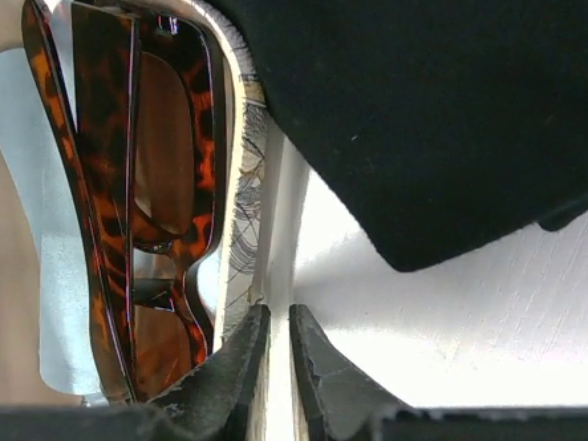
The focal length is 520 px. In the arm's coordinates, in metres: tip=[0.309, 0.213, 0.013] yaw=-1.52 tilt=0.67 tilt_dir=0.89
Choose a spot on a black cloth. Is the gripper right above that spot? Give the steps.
Black cloth: pixel (473, 87)
Spot straight below the gripper: (279, 313)
Gap right in the image ≈ 0.048 m
Gap up in the image ≈ 0.069 m
Image right, in the arm's axes = (cos(yaw), sin(yaw)) = (cos(-1.52), sin(-1.52)) = (0.051, -0.999)
Image up, in the arm's axes = (-sin(yaw), cos(yaw)) = (0.999, 0.051)
Move = gap right × image right + gap up × image up = 0.048 × (0.051, -0.999) + 0.069 × (0.999, 0.051) = (0.071, -0.044) m
Target = tip + move = (0.309, 0.213) + (0.071, -0.044) = (0.380, 0.169) m
Distance to move = √(0.071² + (-0.044)²) = 0.084 m
Lined up (within 0.02 m)? 0.084 ≥ 0.02, so no
